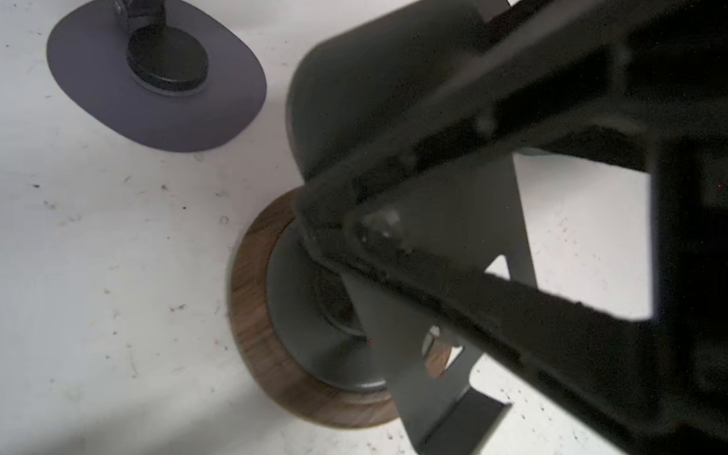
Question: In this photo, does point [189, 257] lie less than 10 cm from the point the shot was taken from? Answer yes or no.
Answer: no

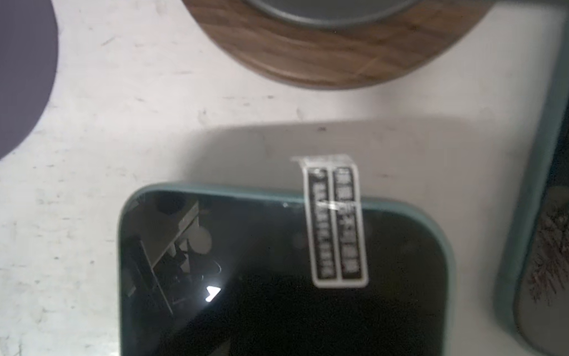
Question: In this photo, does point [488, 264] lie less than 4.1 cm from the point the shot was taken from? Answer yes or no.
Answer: no

